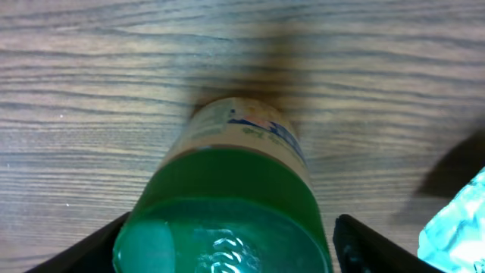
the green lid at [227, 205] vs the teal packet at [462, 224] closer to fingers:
The green lid.
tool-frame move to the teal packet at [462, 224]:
Right 0.114 m, then down 0.022 m, then forward 0.024 m.
